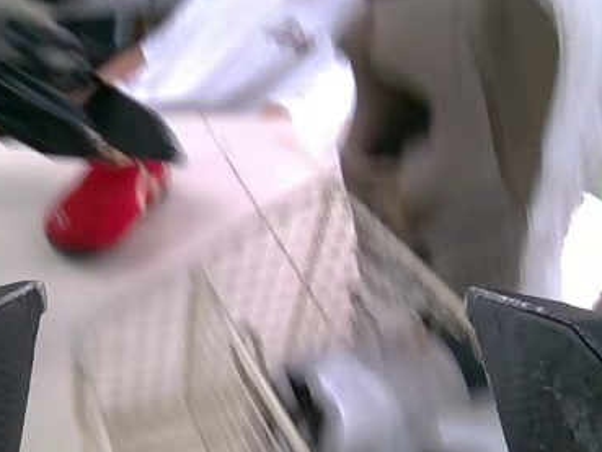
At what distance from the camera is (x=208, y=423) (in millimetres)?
396

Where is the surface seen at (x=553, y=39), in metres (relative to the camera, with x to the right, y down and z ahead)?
(0.096, -0.071, 0.266)

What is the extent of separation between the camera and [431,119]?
270mm

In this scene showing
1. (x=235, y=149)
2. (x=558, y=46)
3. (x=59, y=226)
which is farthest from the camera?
(x=235, y=149)

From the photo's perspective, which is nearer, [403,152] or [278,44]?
[403,152]

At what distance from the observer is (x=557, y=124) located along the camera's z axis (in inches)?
10.76

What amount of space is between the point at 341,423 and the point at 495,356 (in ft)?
0.442

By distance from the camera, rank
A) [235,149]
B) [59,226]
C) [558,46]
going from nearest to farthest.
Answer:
1. [558,46]
2. [59,226]
3. [235,149]

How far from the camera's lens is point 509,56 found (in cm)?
26.5

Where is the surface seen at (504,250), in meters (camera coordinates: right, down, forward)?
(0.088, 0.011, 0.294)

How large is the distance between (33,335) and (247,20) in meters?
0.895

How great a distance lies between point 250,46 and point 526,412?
0.891 m

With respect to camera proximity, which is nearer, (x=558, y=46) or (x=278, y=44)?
(x=558, y=46)

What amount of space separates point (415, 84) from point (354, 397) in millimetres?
128

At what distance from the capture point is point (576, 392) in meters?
0.078

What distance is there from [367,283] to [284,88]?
0.690 metres

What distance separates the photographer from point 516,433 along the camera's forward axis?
0.090m

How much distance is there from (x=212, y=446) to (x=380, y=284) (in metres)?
0.162

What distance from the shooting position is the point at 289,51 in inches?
36.71

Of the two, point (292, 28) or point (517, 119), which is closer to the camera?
point (517, 119)

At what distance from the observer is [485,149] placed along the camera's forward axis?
26.7 cm

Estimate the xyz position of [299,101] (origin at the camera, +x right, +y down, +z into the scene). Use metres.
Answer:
(-0.005, -0.179, 0.956)

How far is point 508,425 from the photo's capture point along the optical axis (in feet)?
0.303
